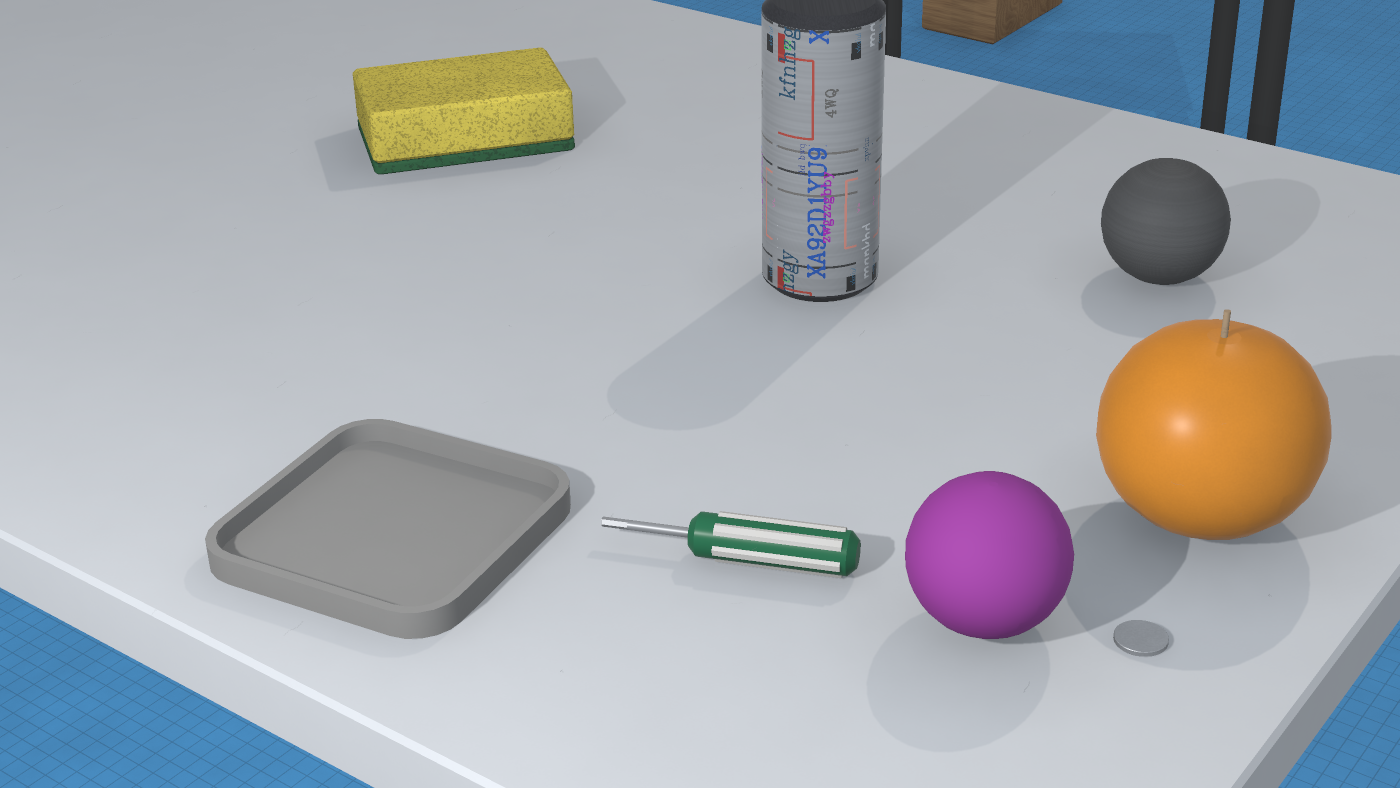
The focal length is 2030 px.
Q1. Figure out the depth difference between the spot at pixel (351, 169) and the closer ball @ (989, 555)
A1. 38.7cm

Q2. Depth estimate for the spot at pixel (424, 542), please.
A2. 74.7cm

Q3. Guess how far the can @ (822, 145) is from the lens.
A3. 87.0cm

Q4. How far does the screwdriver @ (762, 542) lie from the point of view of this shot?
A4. 72.5cm

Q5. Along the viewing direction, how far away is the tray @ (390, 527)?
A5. 75.6cm

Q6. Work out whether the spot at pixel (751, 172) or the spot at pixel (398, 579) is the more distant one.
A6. the spot at pixel (751, 172)

